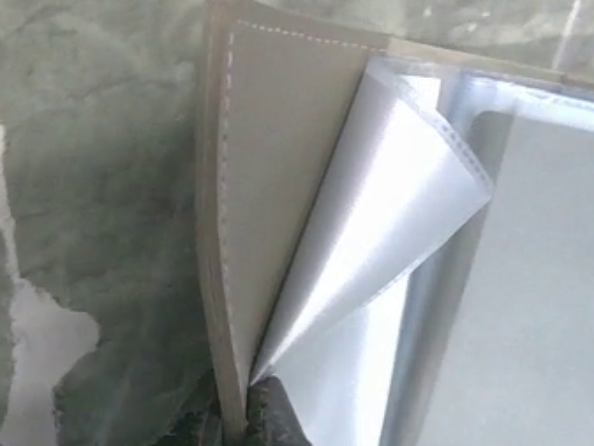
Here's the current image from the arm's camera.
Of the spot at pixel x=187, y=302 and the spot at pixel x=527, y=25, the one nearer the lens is the spot at pixel x=187, y=302.
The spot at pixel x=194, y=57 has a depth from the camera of 0.133 metres.
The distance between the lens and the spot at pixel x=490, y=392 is 0.167 metres.
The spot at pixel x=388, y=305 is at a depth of 0.158 metres.
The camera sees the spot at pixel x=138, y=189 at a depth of 0.133 metres.
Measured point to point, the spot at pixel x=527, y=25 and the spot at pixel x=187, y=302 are 0.096 metres apart.
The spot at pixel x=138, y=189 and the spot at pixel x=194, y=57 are 0.025 metres apart.
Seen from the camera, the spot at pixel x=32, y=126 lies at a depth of 0.121 metres.
